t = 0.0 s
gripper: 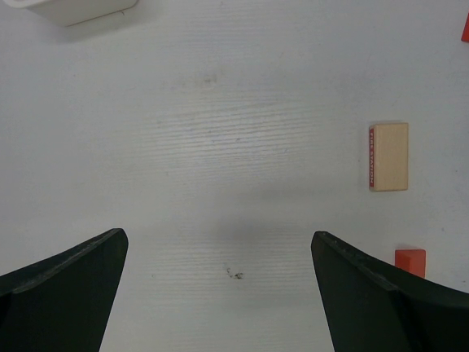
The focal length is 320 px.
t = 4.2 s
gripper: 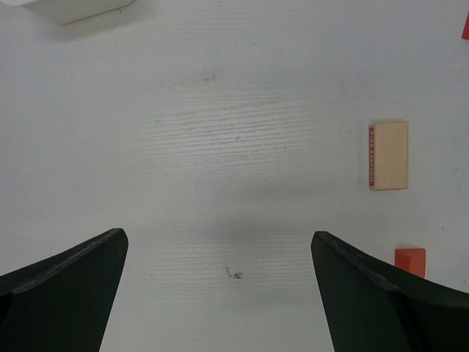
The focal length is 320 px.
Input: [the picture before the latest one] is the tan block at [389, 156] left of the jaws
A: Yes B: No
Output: B: No
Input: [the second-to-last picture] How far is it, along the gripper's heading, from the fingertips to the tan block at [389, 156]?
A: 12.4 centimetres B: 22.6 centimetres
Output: A: 12.4 centimetres
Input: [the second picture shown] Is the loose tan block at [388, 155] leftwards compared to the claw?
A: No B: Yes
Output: A: No
